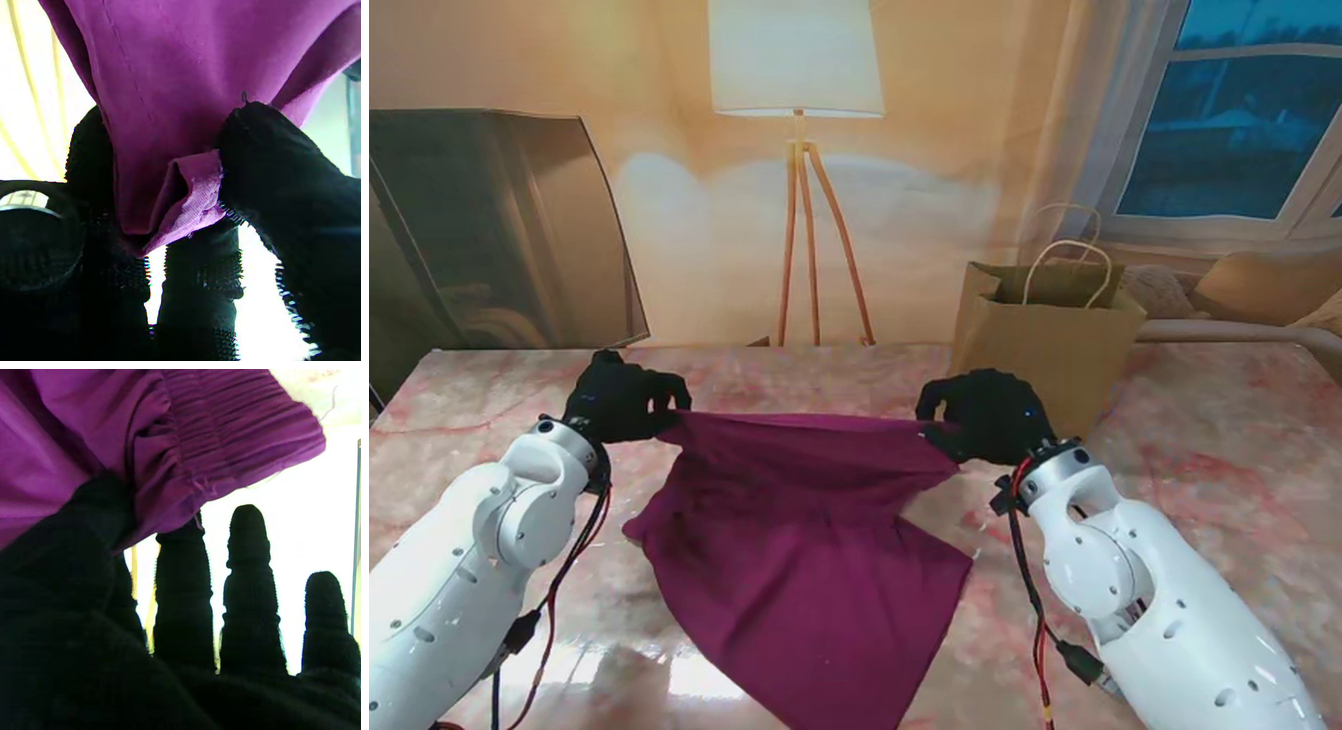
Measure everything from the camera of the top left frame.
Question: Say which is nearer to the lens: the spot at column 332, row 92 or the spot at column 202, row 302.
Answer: the spot at column 202, row 302

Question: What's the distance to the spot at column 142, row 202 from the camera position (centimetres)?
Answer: approx. 10.7 cm

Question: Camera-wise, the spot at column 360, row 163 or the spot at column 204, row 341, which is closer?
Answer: the spot at column 204, row 341

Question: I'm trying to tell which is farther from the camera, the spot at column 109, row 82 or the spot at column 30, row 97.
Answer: the spot at column 30, row 97

